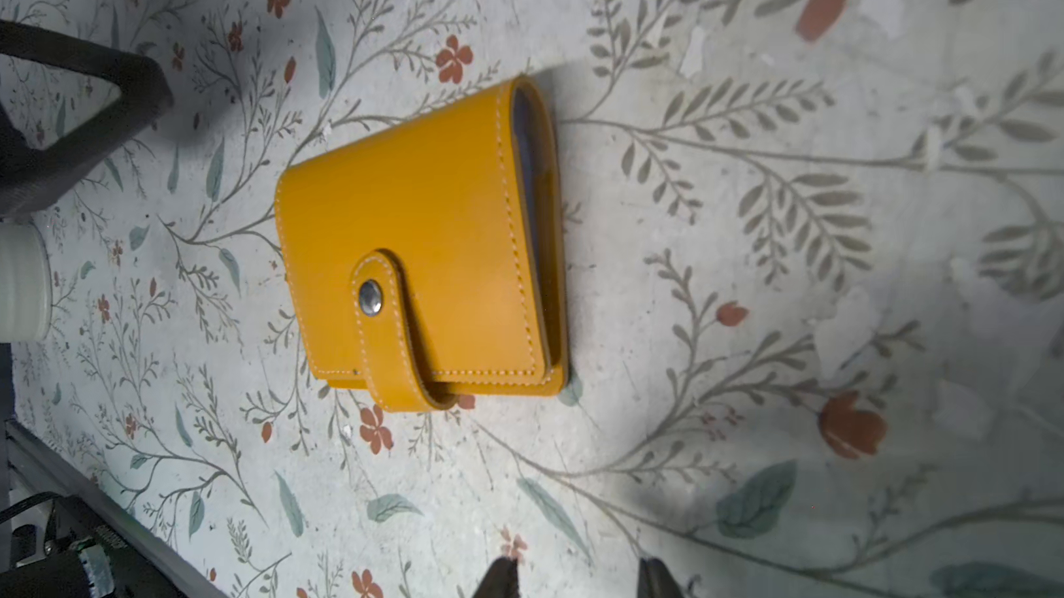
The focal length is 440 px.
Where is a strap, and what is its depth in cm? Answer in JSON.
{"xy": [389, 361], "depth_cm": 12.9}
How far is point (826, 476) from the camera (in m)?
0.09
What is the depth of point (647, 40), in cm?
10.7
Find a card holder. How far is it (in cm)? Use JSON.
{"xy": [419, 219], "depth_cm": 12.1}
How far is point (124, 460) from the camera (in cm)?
29.4
